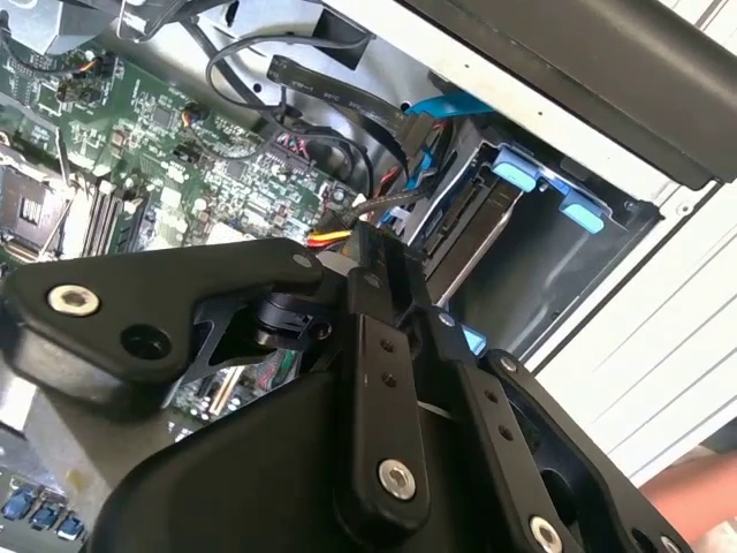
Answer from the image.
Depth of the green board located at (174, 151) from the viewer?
That's 12.7 in.
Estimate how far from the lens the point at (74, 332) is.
2.5 in, roughly.
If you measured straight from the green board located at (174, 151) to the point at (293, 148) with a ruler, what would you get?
3.5 in
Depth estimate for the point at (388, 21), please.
I'd estimate 5.4 in.
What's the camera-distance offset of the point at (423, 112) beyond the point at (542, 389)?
I'd say 1.7 in.
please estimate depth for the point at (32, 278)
Maybe 2.7 in.
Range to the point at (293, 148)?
Its depth is about 12.1 in.
